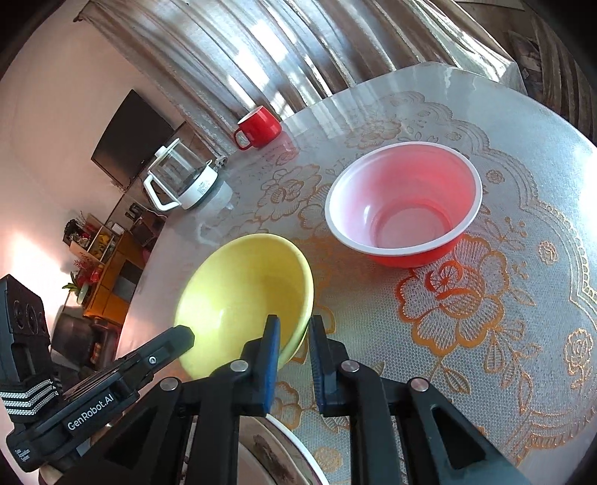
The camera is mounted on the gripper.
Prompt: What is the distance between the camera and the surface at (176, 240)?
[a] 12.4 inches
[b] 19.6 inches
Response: b

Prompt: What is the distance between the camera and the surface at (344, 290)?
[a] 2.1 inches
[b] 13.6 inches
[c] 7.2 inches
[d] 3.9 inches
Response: c

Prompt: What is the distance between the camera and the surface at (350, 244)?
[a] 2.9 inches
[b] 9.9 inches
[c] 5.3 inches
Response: c

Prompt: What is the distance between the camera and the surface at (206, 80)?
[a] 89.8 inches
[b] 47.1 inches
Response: b

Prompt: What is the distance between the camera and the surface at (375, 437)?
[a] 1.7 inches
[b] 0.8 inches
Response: a

